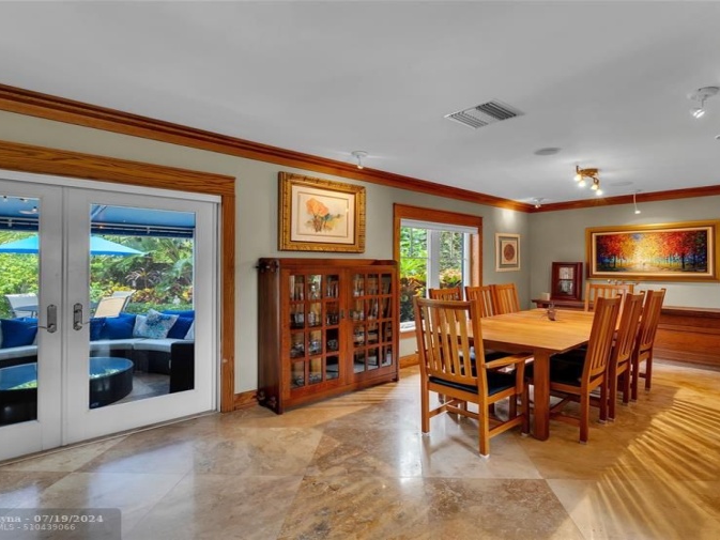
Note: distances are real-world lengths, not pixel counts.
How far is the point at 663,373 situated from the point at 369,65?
4622mm

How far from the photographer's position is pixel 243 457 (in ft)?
8.56

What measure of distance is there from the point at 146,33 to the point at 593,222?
594cm

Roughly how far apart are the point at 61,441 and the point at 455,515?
256cm

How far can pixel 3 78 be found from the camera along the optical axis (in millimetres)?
2379

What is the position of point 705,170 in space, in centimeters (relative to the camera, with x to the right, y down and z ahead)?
(361, -104, 389)

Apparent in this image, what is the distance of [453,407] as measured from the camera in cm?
290

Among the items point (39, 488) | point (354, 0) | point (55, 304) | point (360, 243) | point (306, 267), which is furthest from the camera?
point (360, 243)

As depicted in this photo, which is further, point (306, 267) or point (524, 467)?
point (306, 267)

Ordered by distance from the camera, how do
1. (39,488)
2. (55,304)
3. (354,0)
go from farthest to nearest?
(55,304)
(39,488)
(354,0)

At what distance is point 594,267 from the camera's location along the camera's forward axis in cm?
574

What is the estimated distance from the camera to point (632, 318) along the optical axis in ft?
9.83

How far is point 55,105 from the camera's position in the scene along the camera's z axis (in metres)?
2.63

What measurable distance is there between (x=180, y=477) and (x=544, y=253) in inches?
230

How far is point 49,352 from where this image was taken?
2.73 m

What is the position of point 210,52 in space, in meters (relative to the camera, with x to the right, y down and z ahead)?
(-0.72, -1.06, 2.00)

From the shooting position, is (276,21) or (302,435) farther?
(302,435)

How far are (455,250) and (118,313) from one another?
4155 mm

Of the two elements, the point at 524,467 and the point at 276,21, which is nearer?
the point at 276,21

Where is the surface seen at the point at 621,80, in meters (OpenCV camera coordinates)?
(1.42, -1.03, 2.06)

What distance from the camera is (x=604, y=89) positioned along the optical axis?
217cm

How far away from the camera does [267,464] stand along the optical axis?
8.23 ft

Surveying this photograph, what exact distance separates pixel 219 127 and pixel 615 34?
2.58 m
